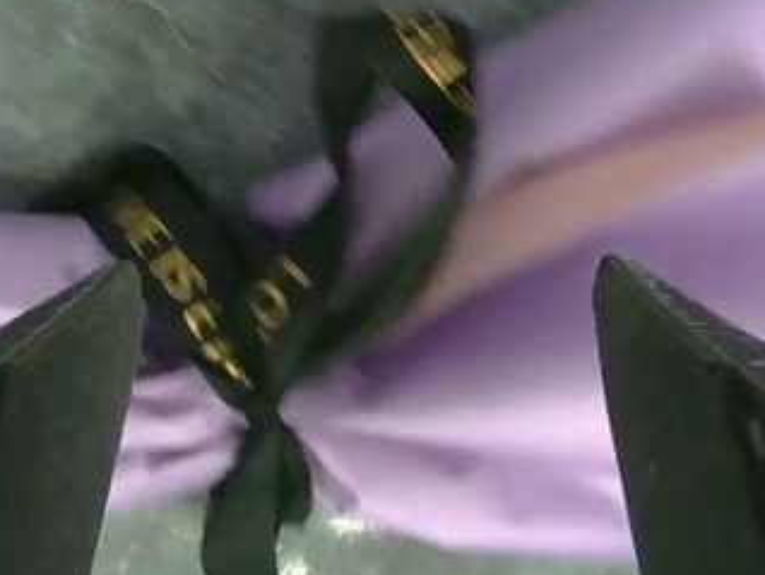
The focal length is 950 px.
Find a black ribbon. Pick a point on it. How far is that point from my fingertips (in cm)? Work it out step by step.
Where the fingertips would meet: pixel (364, 285), depth ≈ 14.9 cm
Black ribbon: pixel (261, 321), depth ≈ 23.6 cm
Forward = object depth − fingertip depth = 23.6 − 14.9 = 8.7 cm
Right of the fingertips ≈ -2.7 cm
Down from the fingertips ≈ 2.0 cm
Distance = √(forward² + right² + down²) = √(8.7² + (-2.7)² + 2.0²) = 9.3 cm
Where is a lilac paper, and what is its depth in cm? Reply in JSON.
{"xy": [460, 434], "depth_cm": 23.7}
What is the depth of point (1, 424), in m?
0.096
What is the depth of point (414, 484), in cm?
27.0
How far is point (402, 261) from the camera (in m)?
0.226
